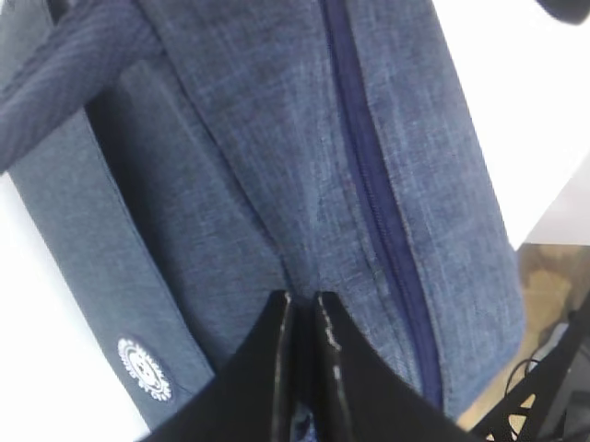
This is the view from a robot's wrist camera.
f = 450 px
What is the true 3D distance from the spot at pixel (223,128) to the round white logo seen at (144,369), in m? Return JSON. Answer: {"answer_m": 0.119}
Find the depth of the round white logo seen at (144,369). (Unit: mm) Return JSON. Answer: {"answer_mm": 188}
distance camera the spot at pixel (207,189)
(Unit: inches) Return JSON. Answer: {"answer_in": 5.0}
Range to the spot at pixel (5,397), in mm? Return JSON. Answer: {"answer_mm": 255}
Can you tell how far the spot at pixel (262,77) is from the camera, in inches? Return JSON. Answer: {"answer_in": 4.7}
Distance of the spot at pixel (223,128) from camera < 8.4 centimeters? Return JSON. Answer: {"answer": false}
